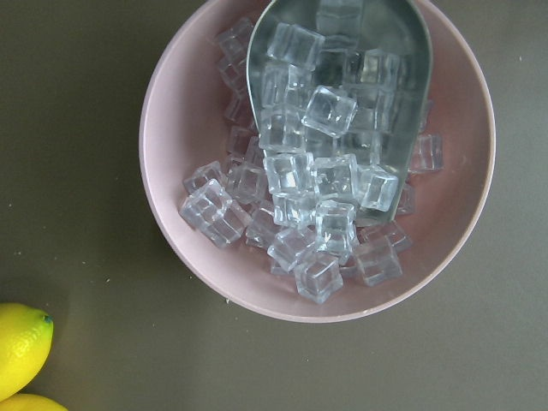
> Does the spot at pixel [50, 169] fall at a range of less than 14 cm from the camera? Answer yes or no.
no
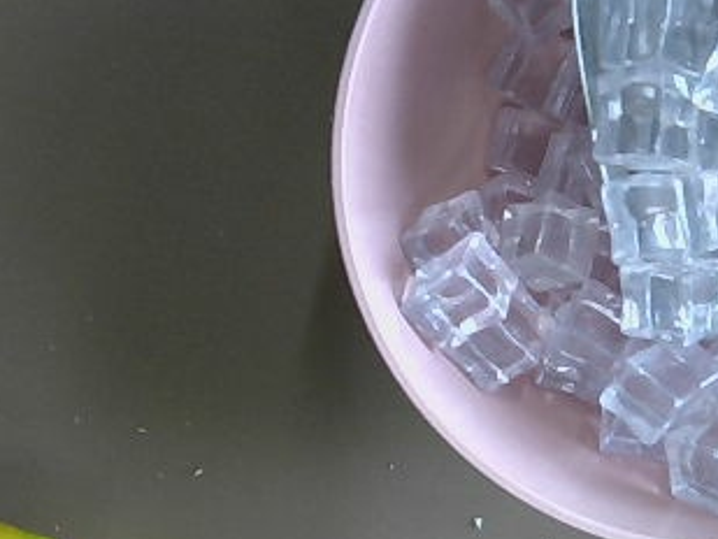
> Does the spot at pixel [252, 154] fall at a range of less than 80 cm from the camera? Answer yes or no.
yes
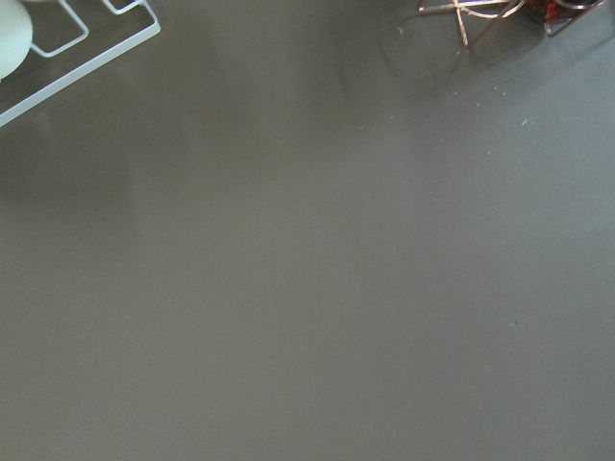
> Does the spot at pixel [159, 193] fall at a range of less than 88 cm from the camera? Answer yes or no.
yes
